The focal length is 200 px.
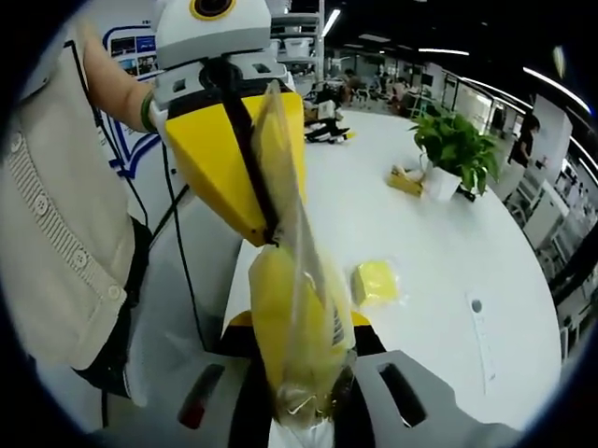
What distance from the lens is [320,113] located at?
3.584 feet

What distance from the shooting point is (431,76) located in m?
3.423

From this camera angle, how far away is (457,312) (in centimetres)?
31.4

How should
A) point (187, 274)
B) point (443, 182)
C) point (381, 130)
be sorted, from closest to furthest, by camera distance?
point (187, 274)
point (443, 182)
point (381, 130)

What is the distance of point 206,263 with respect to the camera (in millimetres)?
382

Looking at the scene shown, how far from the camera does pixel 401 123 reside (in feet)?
4.376

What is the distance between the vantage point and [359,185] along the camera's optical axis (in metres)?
0.657

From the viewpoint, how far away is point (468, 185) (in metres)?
0.453

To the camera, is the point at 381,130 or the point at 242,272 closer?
the point at 242,272

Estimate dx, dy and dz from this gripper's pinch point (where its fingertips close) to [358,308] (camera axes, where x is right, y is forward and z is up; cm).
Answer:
(10.5, 22.9, -12.2)

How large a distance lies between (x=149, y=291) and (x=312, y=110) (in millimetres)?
1267

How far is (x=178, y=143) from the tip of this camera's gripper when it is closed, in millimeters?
122

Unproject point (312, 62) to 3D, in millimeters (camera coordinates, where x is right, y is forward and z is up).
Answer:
(131, 1597, 1685)

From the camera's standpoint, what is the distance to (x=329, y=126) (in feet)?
2.962

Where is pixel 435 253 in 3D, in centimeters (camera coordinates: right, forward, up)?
(37.0, 44.2, -9.0)

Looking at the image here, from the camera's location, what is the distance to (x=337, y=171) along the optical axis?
0.724m

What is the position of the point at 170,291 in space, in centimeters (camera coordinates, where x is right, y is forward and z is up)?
(-23.7, 28.7, -13.1)

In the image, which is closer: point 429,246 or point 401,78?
point 429,246

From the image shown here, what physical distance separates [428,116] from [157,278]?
0.866 m

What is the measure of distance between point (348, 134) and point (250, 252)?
767 millimetres

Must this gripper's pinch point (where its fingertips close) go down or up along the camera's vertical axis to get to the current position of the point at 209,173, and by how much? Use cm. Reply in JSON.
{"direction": "up", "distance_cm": 7.0}

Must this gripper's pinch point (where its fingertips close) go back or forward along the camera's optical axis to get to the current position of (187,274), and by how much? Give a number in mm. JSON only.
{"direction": "forward", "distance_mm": 204}

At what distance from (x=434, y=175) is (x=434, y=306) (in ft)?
1.448

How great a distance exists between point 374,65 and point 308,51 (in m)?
3.918

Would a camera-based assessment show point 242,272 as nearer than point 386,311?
No

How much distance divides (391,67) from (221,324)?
20.428ft

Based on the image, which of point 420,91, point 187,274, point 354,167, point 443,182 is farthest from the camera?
point 420,91
